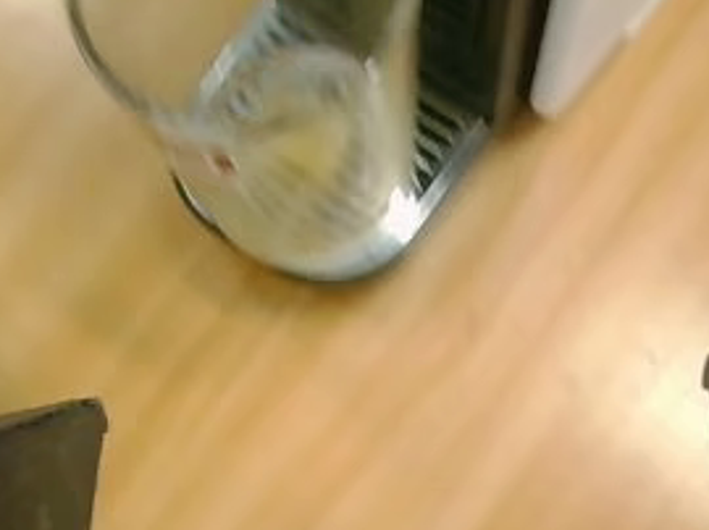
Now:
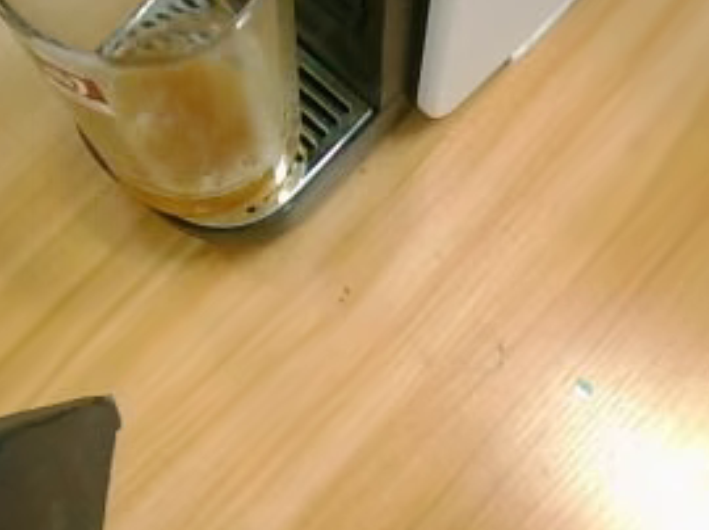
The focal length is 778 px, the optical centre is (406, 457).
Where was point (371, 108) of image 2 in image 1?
[482, 119]
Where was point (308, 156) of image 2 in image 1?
[422, 184]
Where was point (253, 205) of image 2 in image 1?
[365, 243]
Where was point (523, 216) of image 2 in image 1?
[659, 208]
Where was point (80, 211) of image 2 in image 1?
[186, 272]
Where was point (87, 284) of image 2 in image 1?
[203, 349]
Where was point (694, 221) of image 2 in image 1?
out of view
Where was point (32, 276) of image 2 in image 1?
[147, 348]
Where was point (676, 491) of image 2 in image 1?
out of view
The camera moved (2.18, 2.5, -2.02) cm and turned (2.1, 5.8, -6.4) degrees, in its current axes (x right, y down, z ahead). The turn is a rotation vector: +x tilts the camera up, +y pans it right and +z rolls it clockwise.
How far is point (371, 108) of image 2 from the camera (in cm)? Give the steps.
In image 1: (482, 119)
Lens distortion: small
Corrected for the turn = (482, 119) rotated by (-2.1, -5.8, 6.4) degrees = (437, 161)
Parallax in x = 437 − 371 = 66 px
Pixels from centre = 437 − 406 = 31 px
Depth = (focal length × move right − pixels from centre × move ahead) ÷ parallax = (778 × 2.18 − 31 × (-2.02)) ÷ 66 = (1696.04 − (-62.62)) ÷ 66 = 1758.66 ÷ 66 = 26.6 cm
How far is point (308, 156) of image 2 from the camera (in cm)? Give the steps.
In image 1: (422, 184)
Lens distortion: small
Corrected for the turn = (422, 184) rotated by (-2.1, -5.8, 6.4) degrees = (372, 214)
Parallax in x = 372 − 308 = 64 px
Pixels from centre = 372 − 406 = -34 px
Depth = (focal length × move right − pixels from centre × move ahead) ÷ parallax = (778 × 2.18 − (-34) × (-2.02)) ÷ 64 = (1696.04 − 68.68) ÷ 64 = 1627.36 ÷ 64 = 25.4 cm
